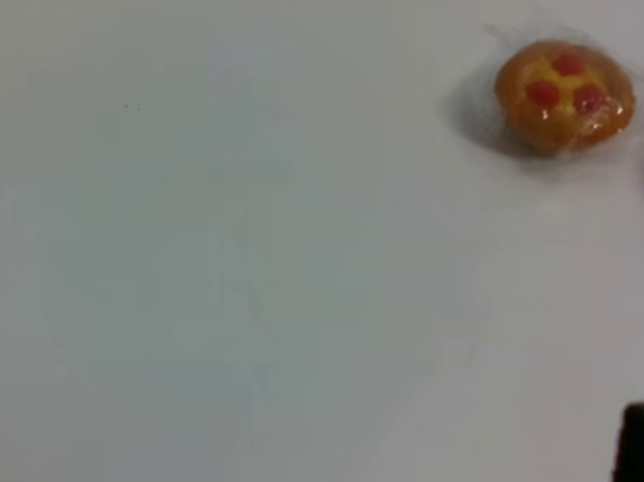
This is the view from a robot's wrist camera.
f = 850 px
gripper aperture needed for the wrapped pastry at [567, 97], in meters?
0.068 meters
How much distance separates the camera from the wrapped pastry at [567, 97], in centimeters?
43.5 centimeters
